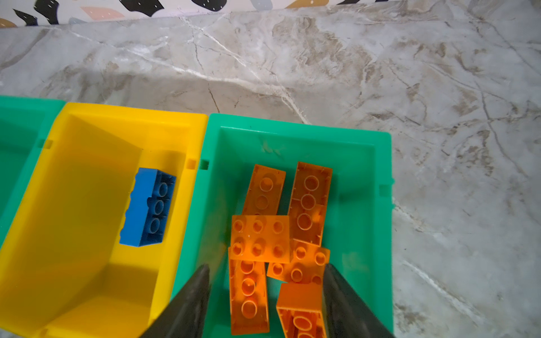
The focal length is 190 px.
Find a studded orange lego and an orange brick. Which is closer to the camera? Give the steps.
Studded orange lego: pixel (263, 195), depth ≈ 17.8 cm
Orange brick: pixel (303, 271), depth ≈ 15.5 cm
Comparison: 15.5 < 17.8
Closer: orange brick
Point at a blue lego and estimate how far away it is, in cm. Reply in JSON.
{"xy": [147, 213], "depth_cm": 17.5}
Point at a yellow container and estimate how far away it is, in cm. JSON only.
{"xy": [81, 285], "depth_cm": 16.6}
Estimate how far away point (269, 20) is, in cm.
24.5
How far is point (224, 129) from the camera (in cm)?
13.1
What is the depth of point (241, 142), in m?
0.15
